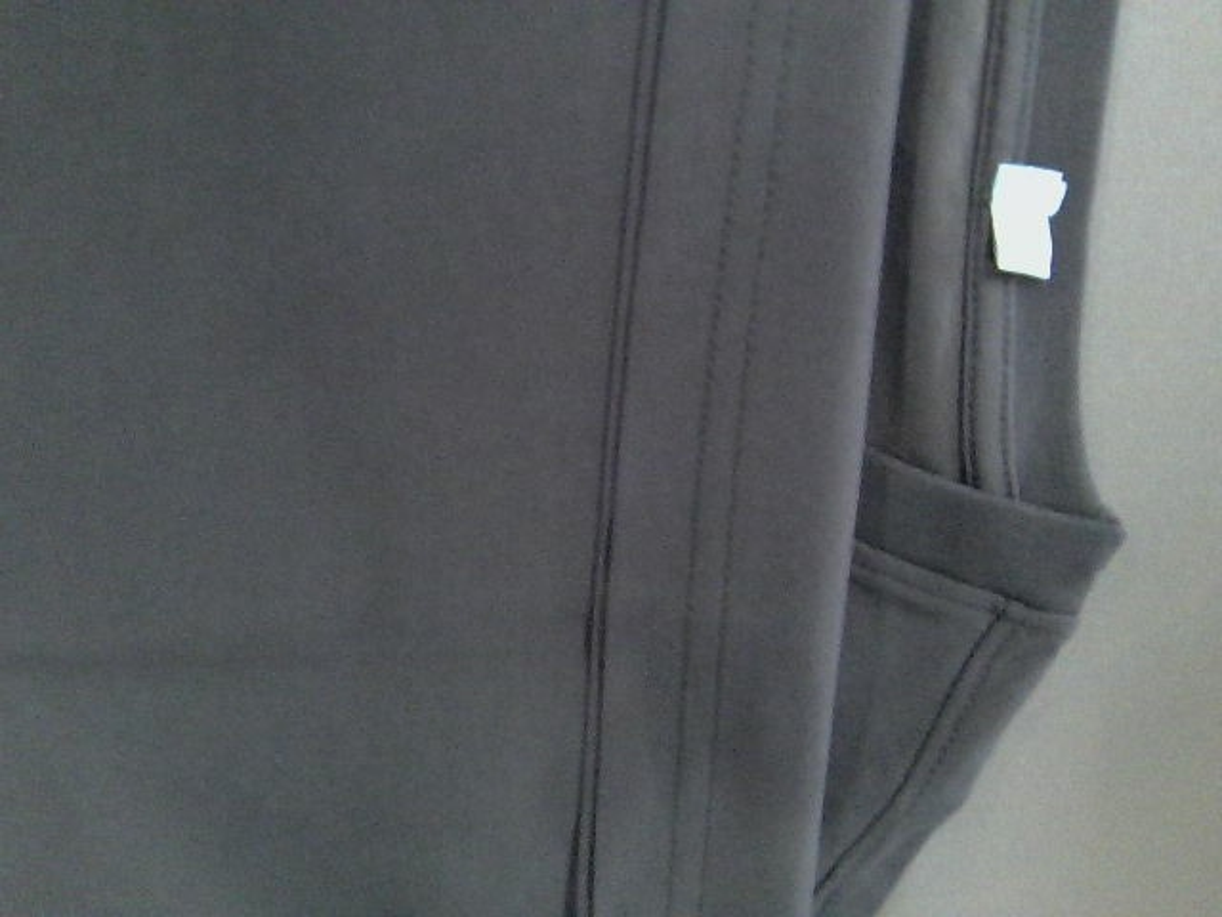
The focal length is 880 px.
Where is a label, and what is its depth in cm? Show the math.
Position in the image: (1024, 220)
Edges: (1013, 273), (1033, 166)
Span in pixels = sqrt((1033 - 1013)^2 + (273 - 166)^2) = 109 px
True span ≈ 1.9 cm
Depth = focal length * true span / span in pixels = 880 * 1.9 / 109 = 15.3 cm
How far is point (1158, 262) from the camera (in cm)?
16.4
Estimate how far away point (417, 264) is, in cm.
15.0
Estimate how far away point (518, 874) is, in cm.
16.3
